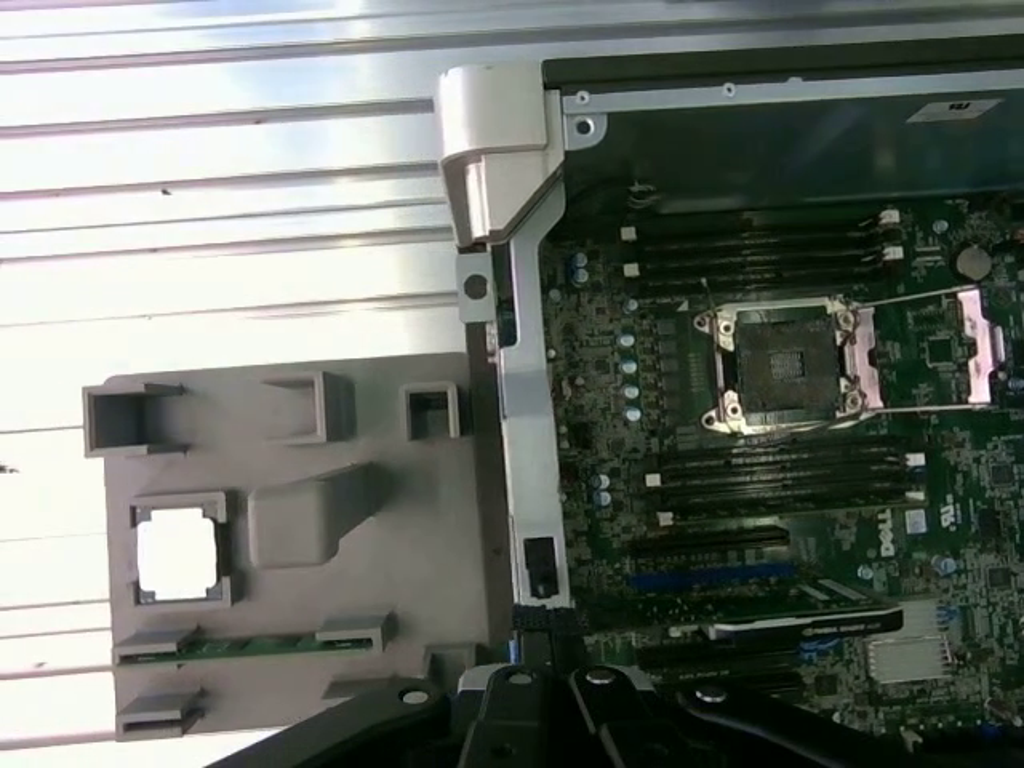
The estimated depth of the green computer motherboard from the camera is 35.8 cm.
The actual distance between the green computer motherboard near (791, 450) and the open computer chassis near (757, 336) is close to 6.7 cm.
